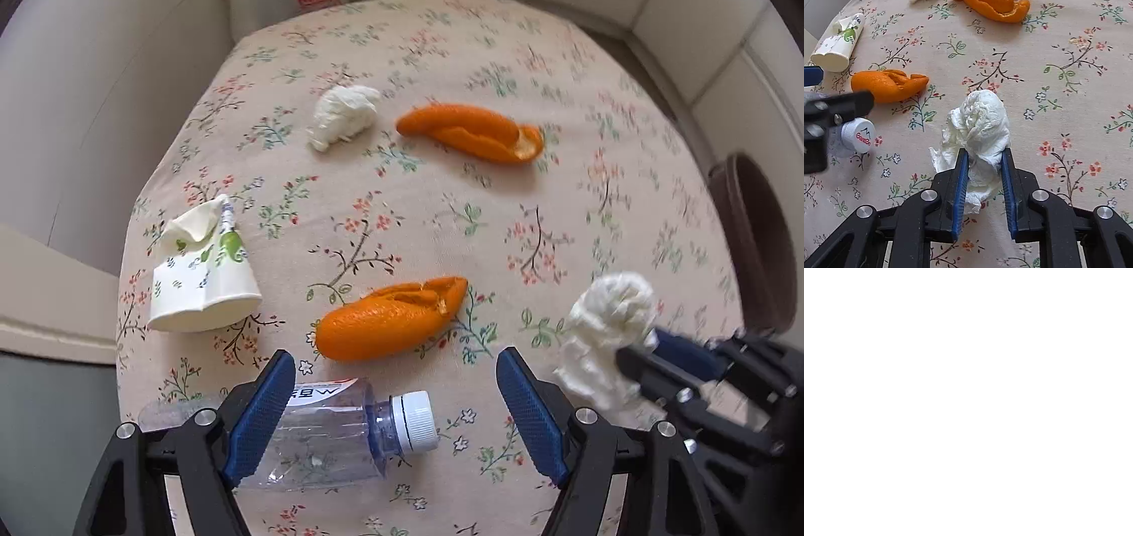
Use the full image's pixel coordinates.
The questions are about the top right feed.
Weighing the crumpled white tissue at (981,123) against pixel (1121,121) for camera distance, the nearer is the crumpled white tissue at (981,123).
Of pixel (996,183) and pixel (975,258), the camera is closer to pixel (996,183).
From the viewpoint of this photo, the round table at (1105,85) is 0.157 metres away.
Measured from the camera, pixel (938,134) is 0.190 metres away.
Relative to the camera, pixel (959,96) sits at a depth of 0.193 metres.
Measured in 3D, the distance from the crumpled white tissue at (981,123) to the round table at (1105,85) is 0.129 metres.
